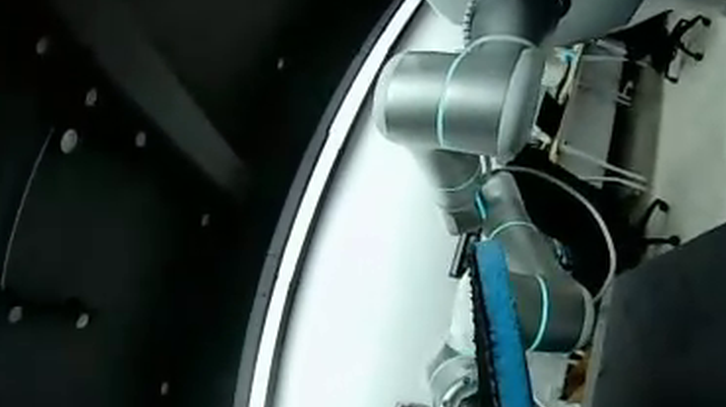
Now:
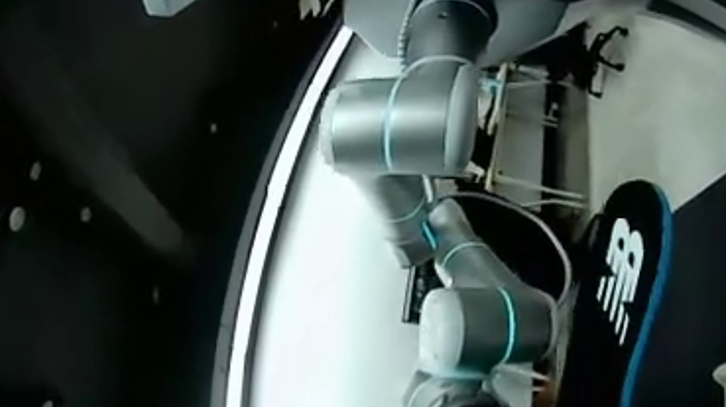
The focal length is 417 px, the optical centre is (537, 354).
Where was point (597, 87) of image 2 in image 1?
[673, 72]
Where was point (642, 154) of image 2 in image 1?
[710, 146]
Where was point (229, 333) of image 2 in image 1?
[275, 262]
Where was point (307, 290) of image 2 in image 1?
[358, 232]
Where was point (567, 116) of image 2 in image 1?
[641, 96]
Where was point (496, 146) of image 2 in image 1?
[565, 116]
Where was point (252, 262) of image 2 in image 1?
[307, 197]
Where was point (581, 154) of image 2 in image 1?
[649, 136]
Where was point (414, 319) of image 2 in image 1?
[458, 279]
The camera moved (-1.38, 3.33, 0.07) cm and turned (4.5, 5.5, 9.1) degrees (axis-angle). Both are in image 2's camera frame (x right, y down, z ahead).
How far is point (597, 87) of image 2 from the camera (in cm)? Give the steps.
Same point in image 1: (673, 72)
Lens distortion: too large to triangulate
Depth by eye ≈ 293.2 cm
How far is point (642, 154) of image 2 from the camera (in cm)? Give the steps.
Same point in image 1: (710, 146)
Lens distortion: too large to triangulate
Depth by eye ≈ 226.5 cm
